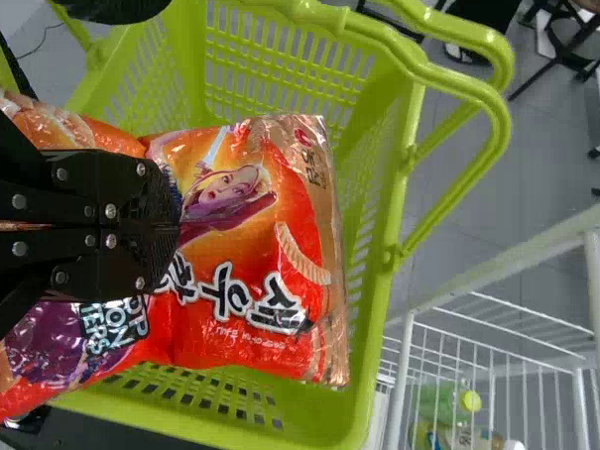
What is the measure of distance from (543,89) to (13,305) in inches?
88.77

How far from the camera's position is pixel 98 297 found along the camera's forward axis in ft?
0.407

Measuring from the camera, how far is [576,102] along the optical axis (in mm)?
1844

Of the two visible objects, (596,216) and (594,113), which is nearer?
(596,216)

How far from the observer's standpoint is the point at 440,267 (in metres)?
1.369

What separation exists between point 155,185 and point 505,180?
169.0 cm

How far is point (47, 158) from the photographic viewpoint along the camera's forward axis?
110mm

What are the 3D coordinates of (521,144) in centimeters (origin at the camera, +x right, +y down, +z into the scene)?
(96.7, -35.5, 167.5)

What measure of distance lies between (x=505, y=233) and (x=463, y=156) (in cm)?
36.0

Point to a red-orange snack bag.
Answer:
(295,325)

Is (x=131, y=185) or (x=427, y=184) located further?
(x=427, y=184)

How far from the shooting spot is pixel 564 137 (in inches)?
68.23

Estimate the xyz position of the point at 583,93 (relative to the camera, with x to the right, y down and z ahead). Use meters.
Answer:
(1.401, -0.651, 1.876)

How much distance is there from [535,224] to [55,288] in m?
1.715

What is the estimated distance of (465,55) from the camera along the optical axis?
181.4cm

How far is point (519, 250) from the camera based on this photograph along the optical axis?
32.1cm

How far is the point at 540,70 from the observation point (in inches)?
65.57

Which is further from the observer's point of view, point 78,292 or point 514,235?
point 514,235
